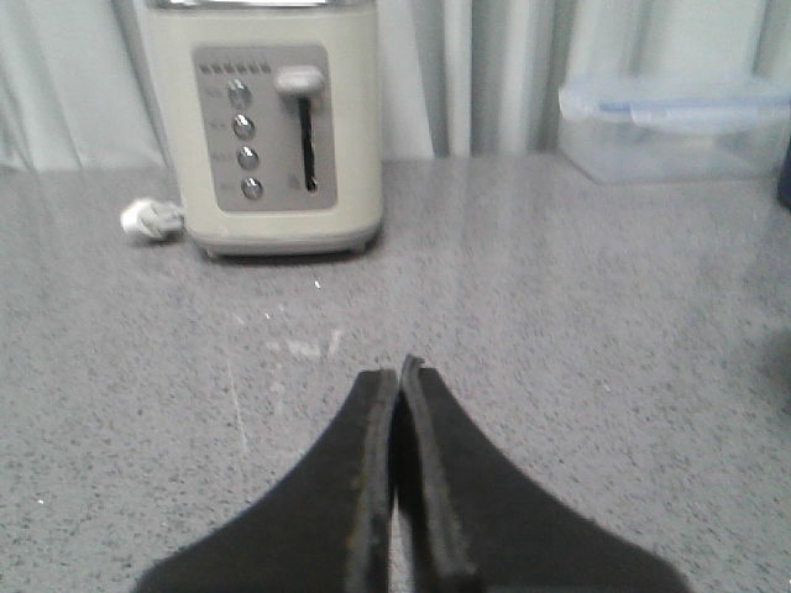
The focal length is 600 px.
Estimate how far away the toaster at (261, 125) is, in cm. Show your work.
Real size: about 14.4 cm
Endpoints: (165, 128), (379, 122)
Apparent size = sqrt((379 - 165)^2 + (128 - 122)^2) = 214 px
Distance from the camera = focal length * real size / apparent size = 600 * 14.4 / 214 = 40.4 cm
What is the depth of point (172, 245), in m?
0.49
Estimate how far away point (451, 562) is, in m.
0.06
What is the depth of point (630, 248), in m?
0.47
